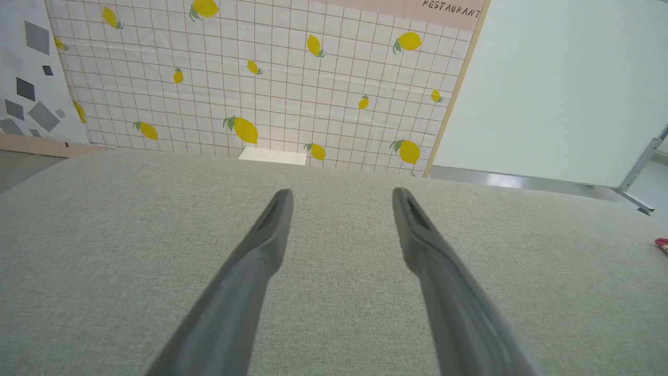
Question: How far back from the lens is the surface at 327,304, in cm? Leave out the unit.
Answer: 20.8

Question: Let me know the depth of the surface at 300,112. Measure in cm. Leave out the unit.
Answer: 86.7

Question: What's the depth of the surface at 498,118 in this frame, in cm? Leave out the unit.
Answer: 105.7

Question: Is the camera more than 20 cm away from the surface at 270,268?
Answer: No.

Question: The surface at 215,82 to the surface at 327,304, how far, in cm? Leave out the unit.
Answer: 81.8

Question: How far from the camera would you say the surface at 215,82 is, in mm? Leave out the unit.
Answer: 812

